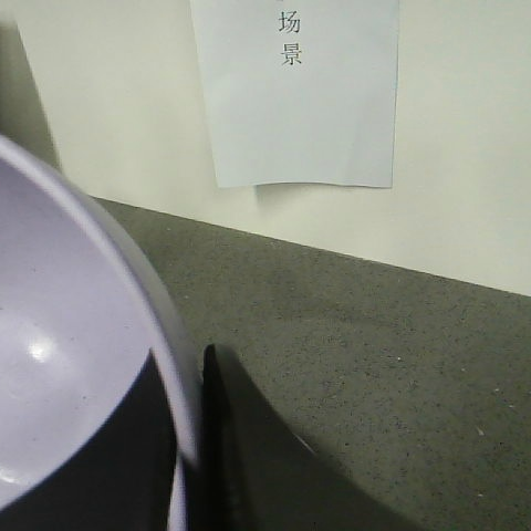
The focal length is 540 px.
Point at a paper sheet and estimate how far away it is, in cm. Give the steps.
Location: (299, 72)
Edge pixels: (205, 93), (395, 93)
Apparent span = 395 − 205 = 190 px
Actual span ≈ 20.3 cm
Depth = focal length × actual span ÷ apparent span = 540 × 20.3 ÷ 190 = 57.7 cm
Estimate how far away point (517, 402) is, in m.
0.502
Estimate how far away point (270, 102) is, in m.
0.611
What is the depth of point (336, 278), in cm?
68.9
